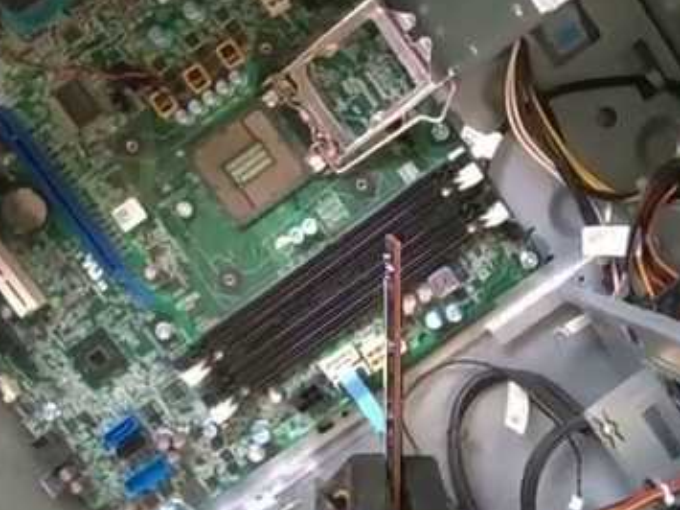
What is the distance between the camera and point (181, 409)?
0.354 metres

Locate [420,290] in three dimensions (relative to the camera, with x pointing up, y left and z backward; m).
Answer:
(-0.016, -0.036, -0.341)

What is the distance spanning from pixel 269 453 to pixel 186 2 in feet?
0.682

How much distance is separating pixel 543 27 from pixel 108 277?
23.1cm

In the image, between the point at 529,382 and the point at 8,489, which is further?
the point at 529,382

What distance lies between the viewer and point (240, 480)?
35.9 centimetres

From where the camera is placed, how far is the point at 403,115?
33.1cm

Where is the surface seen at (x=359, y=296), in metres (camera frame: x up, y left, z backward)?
(-0.019, -0.009, -0.346)

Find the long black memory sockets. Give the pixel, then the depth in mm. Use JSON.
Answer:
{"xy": [340, 296], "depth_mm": 346}

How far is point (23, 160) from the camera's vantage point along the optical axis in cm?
33.4

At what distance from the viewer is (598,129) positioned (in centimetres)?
35.9

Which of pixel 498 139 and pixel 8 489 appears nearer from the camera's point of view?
pixel 8 489

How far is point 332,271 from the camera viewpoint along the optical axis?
0.345 metres

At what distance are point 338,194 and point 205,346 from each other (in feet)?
0.301

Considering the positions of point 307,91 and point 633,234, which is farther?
point 307,91

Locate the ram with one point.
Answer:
[393,380]

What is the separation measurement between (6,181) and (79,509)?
0.154 meters

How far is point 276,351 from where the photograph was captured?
348 mm

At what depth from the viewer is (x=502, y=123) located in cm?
35.0
